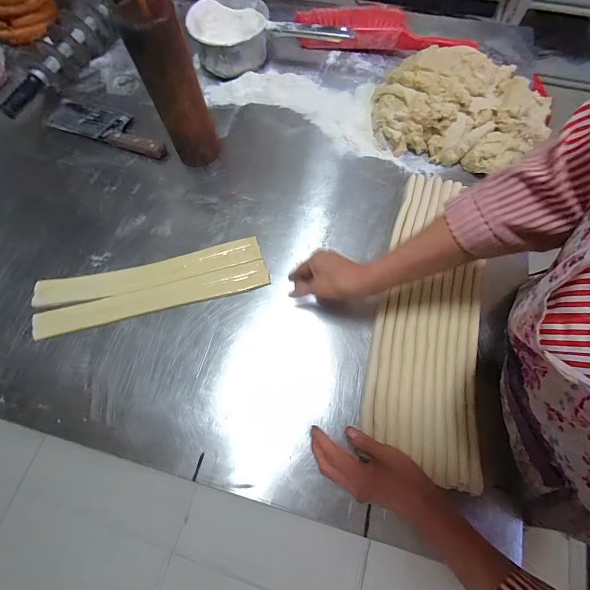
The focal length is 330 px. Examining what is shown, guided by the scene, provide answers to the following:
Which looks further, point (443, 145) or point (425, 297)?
point (443, 145)

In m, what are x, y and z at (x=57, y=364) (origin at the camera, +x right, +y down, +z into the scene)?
(-0.372, 0.109, 0.511)

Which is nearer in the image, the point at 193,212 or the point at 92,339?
the point at 92,339

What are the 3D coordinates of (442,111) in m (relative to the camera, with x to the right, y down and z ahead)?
(0.257, -0.319, 0.569)

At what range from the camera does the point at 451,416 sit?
0.437m

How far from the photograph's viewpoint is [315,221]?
57.7 centimetres

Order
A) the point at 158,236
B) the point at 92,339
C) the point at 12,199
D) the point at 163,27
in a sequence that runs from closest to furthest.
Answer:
the point at 163,27
the point at 92,339
the point at 158,236
the point at 12,199

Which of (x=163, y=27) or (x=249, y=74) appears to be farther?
(x=249, y=74)

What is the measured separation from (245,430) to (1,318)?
0.453 m

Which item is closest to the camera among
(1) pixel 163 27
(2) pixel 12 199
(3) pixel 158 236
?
(1) pixel 163 27

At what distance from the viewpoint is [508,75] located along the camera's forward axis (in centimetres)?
63.6

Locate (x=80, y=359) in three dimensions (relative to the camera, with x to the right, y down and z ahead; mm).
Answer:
(-337, 101, 513)

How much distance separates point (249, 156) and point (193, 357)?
1.298ft

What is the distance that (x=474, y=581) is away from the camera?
301mm

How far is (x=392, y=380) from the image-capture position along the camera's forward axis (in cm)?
46.9

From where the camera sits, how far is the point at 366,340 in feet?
1.647

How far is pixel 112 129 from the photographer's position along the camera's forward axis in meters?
0.670

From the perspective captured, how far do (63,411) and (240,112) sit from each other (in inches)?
24.84

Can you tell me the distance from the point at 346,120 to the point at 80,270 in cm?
57.3

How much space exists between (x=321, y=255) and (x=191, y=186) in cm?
32.6

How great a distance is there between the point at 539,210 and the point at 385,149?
0.374 meters

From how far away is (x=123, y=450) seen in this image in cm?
44.7

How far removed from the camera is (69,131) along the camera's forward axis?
683mm
